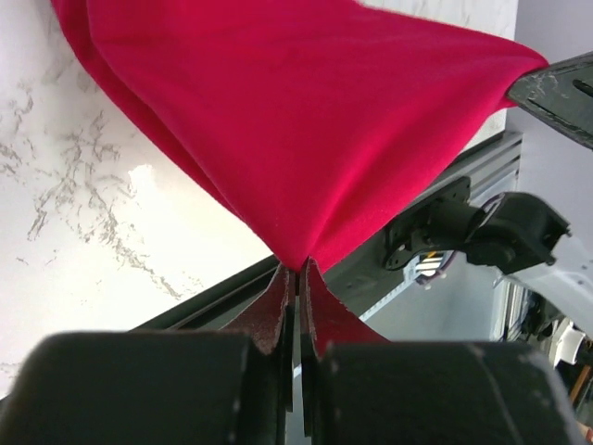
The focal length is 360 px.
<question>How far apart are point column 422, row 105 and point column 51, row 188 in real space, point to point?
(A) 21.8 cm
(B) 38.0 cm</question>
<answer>(A)</answer>
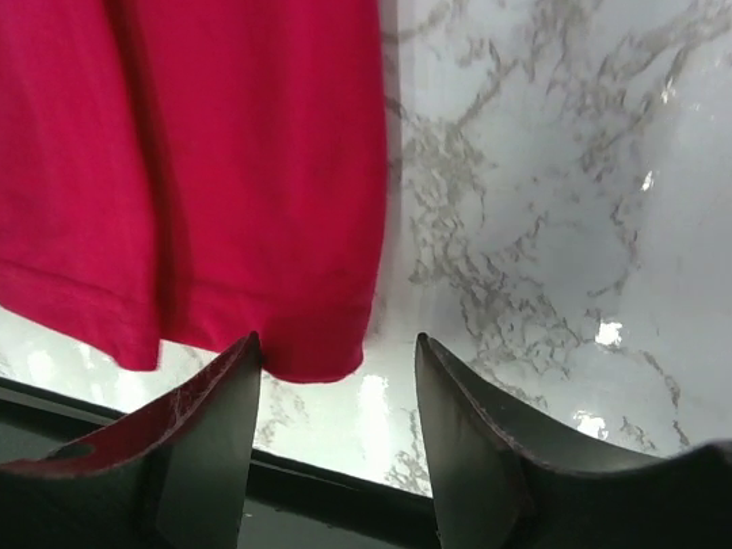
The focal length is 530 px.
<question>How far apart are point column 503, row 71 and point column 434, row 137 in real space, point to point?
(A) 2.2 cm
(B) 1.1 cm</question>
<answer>(A)</answer>
